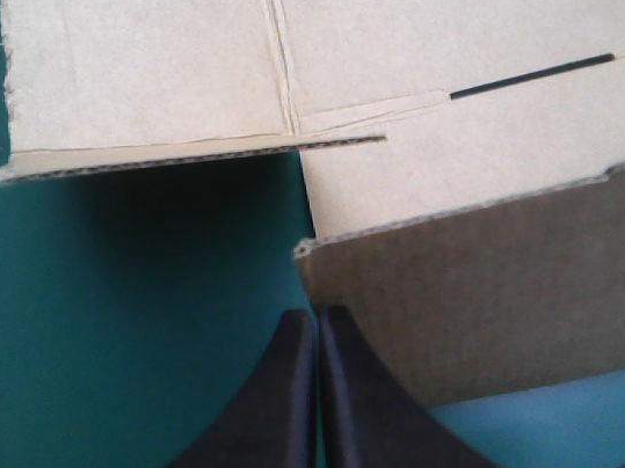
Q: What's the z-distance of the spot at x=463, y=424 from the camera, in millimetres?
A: 190 millimetres, roughly.
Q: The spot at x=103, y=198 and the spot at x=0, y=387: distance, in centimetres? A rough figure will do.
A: Straight line: 8 centimetres.
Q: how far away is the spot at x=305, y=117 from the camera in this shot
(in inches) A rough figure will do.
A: The camera is 8 inches from the spot at x=305, y=117.
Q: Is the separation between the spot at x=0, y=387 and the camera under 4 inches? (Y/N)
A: N
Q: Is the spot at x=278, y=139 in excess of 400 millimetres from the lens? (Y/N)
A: N
